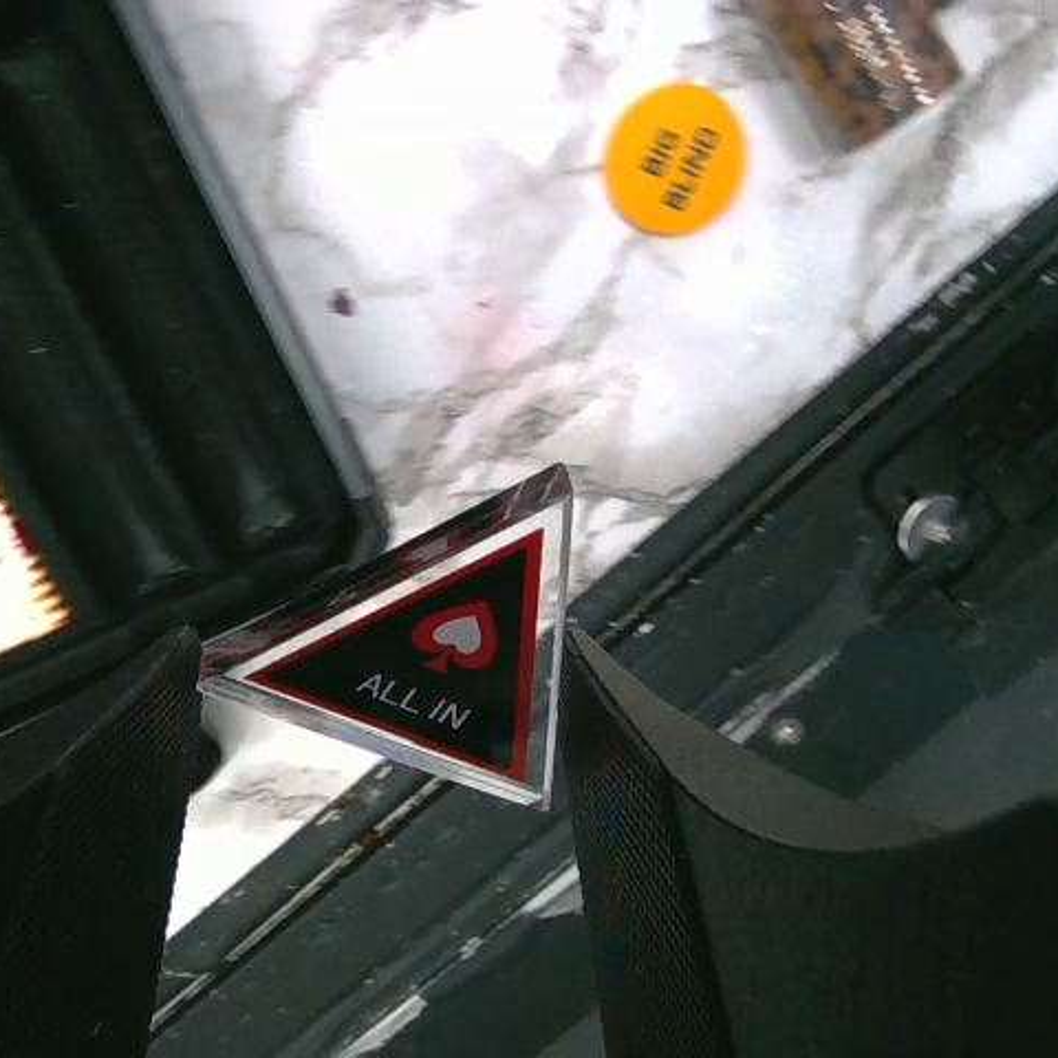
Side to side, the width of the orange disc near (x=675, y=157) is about 2 inches.
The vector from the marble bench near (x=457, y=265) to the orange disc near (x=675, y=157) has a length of 3 inches.
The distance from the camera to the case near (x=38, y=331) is 11 inches.
